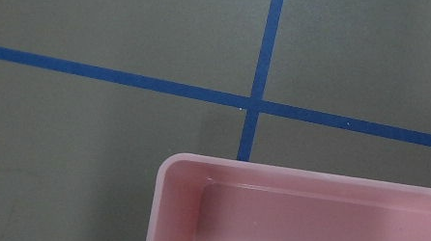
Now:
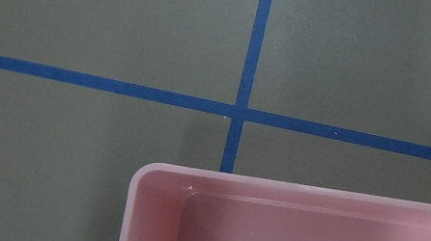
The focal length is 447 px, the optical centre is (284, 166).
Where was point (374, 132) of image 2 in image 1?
[385, 122]
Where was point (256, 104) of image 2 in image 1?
[271, 96]
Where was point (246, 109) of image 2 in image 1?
[261, 101]
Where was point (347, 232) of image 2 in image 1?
[360, 219]
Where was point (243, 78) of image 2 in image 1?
[257, 71]
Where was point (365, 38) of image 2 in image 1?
[376, 30]
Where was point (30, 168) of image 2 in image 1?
[52, 160]
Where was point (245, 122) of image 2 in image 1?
[261, 114]
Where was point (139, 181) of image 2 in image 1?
[166, 171]
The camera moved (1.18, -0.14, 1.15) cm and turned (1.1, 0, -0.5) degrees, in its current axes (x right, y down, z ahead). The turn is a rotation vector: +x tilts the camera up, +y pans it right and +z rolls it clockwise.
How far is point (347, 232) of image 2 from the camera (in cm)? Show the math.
Match in image 1: (360, 219)
Lens distortion: small
With the camera's turn undone = (360, 219) rotated by (-1.1, 0, 0.5) degrees = (360, 228)
Shift in x = 360 − 347 = 13 px
Pixels from centre = 360 − 284 = 76 px
Depth = (focal length × move right − pixels from centre × move ahead) / shift = (447 × 1.18 − 76 × 1.15) / 13 = (527.46 − 87.4) / 13 = 440.06 / 13 = 33.9 cm
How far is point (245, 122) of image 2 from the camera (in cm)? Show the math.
Match in image 1: (261, 114)
Lens distortion: small
With the camera's turn undone = (261, 114) rotated by (-1.1, 0, 0.5) degrees = (261, 122)
Shift in x = 261 − 245 = 16 px
Pixels from centre = 261 − 284 = -23 px
Depth = (focal length × move right − pixels from centre × move ahead) / shift = (447 × 1.18 − (-23) × 1.15) / 16 = (527.46 − (-26.45)) / 16 = 553.91 / 16 = 34.6 cm
